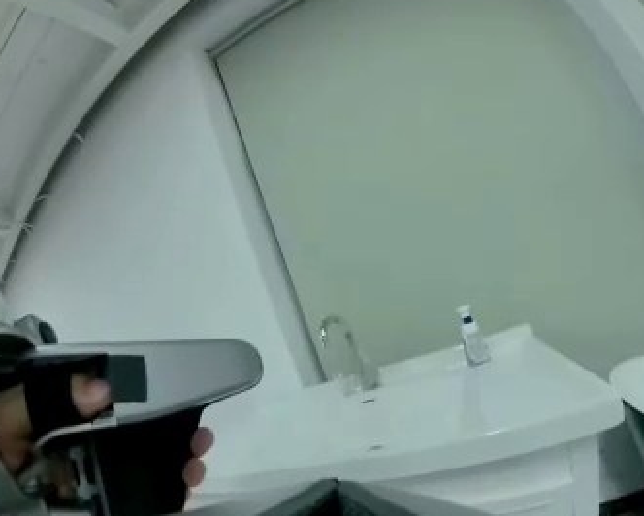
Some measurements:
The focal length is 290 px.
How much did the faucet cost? The photo can't show what the faucet cost.
Pixel (138, 402) — depth (inches)? No need to be exact. 4
What's the distance from my viewpoint to pixel (334, 260) (inches)? No need to be exact. 42
Tell me the distance from the viewpoint to the vanity @ (476, 412). Give it in inches. No need to be exact. 16
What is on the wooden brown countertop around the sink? The countertop is white, not brown wood; a pump bottle stands on it.
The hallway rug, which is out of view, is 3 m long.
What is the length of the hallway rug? 3 m
Let me know the depth of pixel (247, 167). Give it in inches. No need to be exact. 49
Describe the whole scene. A white sink unit with a curved metal faucet stands against a wall, with a small pump bottle on its back edge. Behind it is a large pale greenish panel with a frame, next to a plain white wall. At the lower left, a hand holds a grey and black device.
